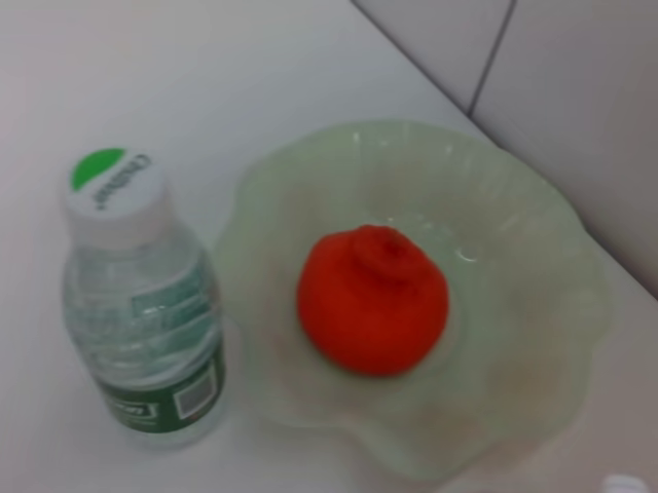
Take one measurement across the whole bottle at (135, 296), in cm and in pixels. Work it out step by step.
Physical size: about 5.6 cm
Edges: (63, 303), (217, 290)
Size in the image = sqrt((217 - 63)^2 + (303 - 290)^2) = 155 px
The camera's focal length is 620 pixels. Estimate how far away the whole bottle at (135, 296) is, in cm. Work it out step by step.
Depth = focal length * physical size / size in the image = 620 * 5.6 / 155 = 22.4 cm
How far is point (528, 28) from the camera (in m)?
0.404
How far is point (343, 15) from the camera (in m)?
0.544
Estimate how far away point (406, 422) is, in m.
0.340
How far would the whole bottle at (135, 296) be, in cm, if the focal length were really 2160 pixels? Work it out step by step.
Depth = focal length * physical size / size in the image = 2160 * 5.6 / 155 = 78.0 cm
